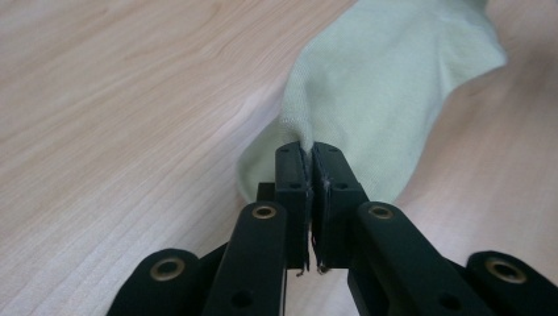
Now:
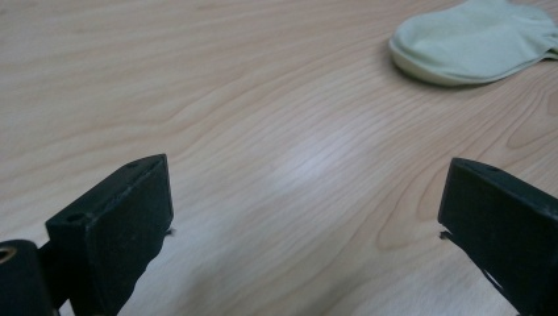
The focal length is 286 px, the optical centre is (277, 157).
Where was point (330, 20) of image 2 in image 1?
[154, 123]
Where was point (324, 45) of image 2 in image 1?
[144, 178]
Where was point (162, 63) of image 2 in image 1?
out of view
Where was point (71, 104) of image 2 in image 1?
out of view
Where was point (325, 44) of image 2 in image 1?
[146, 174]
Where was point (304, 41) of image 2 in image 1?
[118, 178]
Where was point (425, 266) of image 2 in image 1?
out of view
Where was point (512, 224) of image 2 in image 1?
on the gripper
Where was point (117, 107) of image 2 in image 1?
out of view
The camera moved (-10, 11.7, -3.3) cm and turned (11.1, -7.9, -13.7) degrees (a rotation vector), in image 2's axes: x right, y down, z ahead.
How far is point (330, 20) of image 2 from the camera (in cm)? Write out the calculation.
In image 1: (154, 123)
Lens distortion: small
Corrected for the turn = (154, 123) rotated by (-11.1, 7.9, 13.7) degrees = (204, 156)
Disparity in y = 156 - 20 = 136 px
Pixels from centre = 156 - 157 = -1 px
Depth = (focal length * move down - pixels from centre * move ahead) / disparity = (286 * 11.7 - (-1) * (-3.3)) / 136 = (3346.2 - 3.3) / 136 = 3342.9 / 136 = 24.6 cm
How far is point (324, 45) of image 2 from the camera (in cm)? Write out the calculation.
In image 1: (144, 178)
Lens distortion: small
Corrected for the turn = (144, 178) rotated by (-11.1, 7.9, 13.7) degrees = (179, 205)
Disparity in y = 205 - 45 = 160 px
Pixels from centre = 205 - 157 = 48 px
Depth = (focal length * move down - pixels from centre * move ahead) / disparity = (286 * 11.7 - 48 * (-3.3)) / 160 = (3346.2 - (-158.4)) / 160 = 3504.6 / 160 = 21.9 cm
